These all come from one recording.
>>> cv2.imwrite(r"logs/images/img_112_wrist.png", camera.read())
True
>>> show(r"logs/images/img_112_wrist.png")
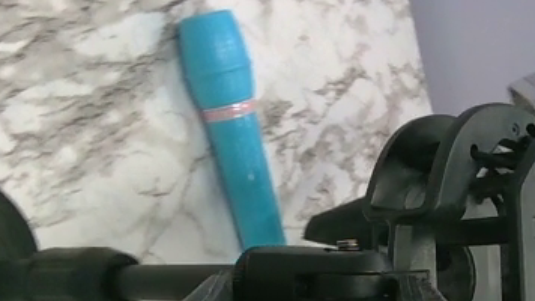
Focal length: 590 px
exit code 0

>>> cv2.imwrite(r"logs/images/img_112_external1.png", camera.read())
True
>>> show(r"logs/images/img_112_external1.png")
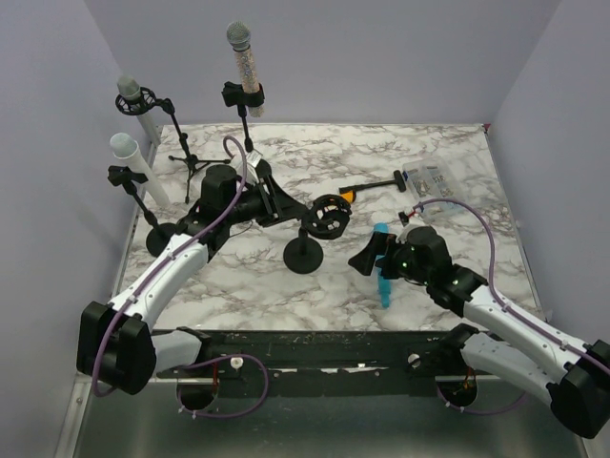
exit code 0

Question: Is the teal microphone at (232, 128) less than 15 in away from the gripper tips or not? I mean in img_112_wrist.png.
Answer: yep

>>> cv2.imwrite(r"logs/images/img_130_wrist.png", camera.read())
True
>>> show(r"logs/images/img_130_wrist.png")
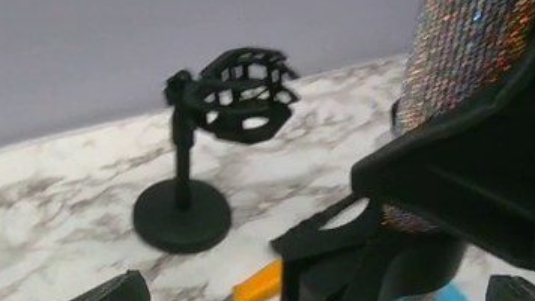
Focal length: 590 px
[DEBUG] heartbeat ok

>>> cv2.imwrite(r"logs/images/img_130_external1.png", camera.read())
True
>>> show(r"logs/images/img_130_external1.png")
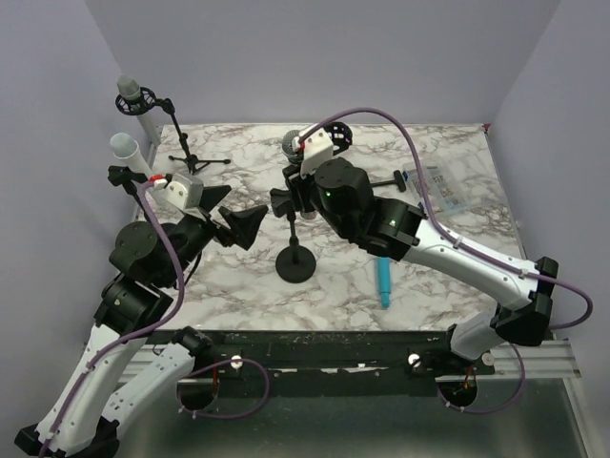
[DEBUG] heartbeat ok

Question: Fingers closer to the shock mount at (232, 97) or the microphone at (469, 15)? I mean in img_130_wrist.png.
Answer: the microphone

